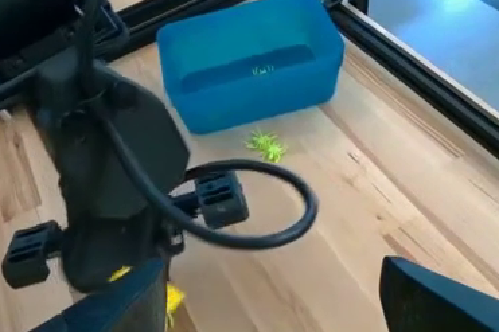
How far in front of the end effector tip, along its axis, is the lime green spiky trinket? (in centimetres) Just the number. 35
